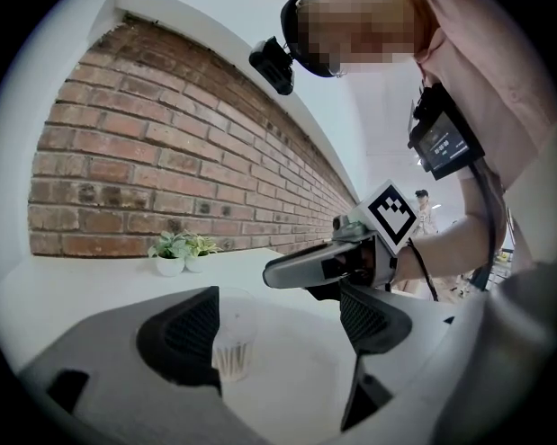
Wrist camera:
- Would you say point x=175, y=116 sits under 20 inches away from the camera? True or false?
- true
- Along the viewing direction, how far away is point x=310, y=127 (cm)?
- 63.2 centimetres
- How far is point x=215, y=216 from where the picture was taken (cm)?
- 42.0 centimetres
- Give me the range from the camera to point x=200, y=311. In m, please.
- 0.077 metres
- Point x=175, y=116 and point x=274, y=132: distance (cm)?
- 42.3 centimetres
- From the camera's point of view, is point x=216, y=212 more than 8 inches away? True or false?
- true
